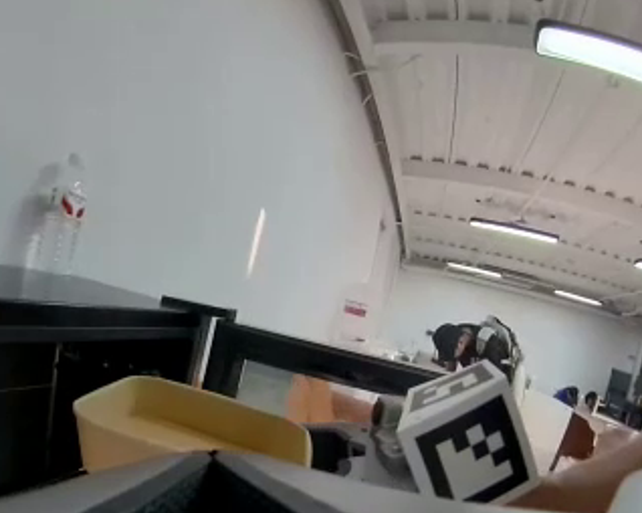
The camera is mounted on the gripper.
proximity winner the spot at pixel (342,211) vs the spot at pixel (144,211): The spot at pixel (144,211).
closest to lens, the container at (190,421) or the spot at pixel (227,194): The container at (190,421).
